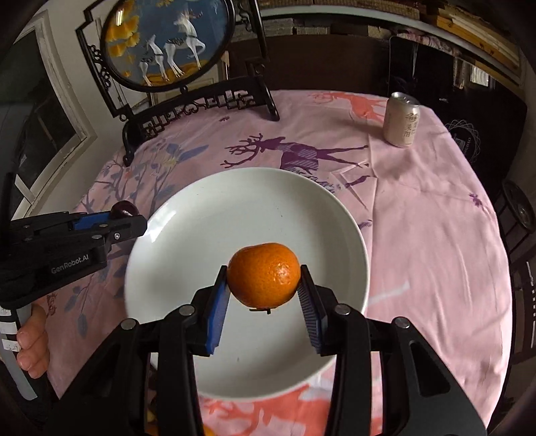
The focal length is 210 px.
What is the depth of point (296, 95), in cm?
47.0
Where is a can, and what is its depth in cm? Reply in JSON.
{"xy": [402, 111], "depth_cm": 24.6}
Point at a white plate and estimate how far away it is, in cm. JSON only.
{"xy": [265, 355], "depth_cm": 15.5}
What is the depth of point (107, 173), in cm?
41.2
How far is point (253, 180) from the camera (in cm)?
25.6
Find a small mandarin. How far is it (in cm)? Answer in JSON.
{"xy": [263, 274], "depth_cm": 9.8}
